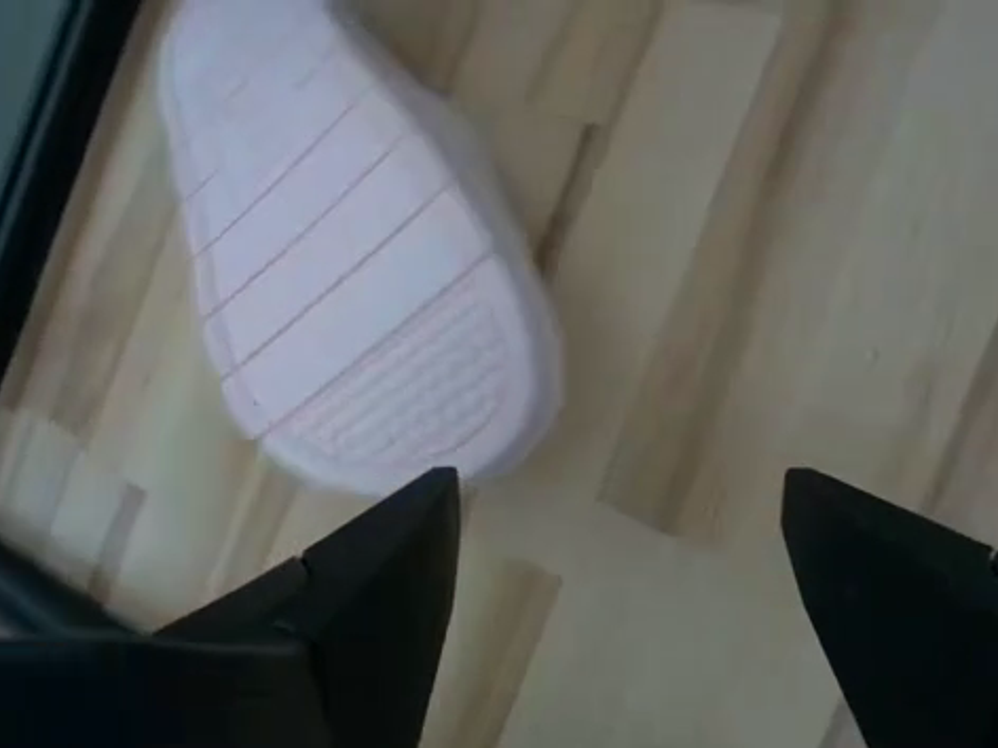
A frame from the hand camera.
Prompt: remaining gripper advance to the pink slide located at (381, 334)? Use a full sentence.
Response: Measured along the approach axis, the fingertips are short of the pink slide located at (381, 334) by 79 millimetres.

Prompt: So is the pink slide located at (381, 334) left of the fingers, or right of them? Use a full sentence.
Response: Horizontally, the pink slide located at (381, 334) is offset from the gripper to the left.

